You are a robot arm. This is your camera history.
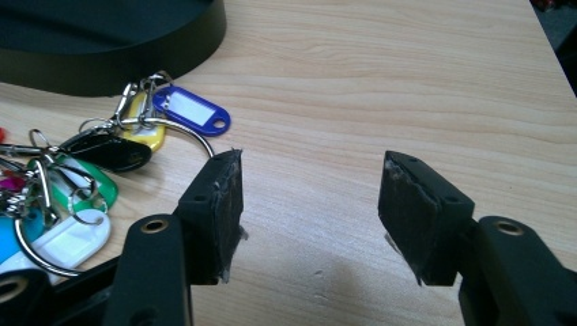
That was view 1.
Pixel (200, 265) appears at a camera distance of 7 cm.
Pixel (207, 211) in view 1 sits 7 cm from the camera.
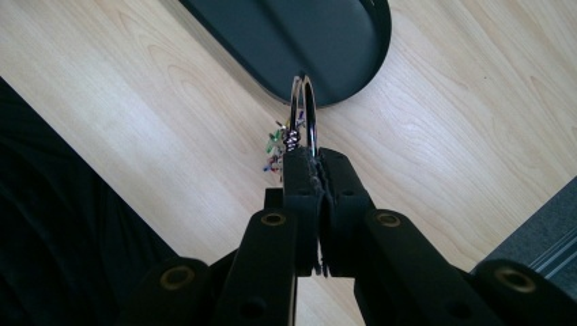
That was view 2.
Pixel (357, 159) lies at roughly 33 cm from the camera.
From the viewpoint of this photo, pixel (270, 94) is 31 cm away.
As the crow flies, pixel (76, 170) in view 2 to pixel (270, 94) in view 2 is 24 cm.
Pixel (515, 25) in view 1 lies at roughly 24 cm from the camera.
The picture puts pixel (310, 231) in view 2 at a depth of 8 cm.
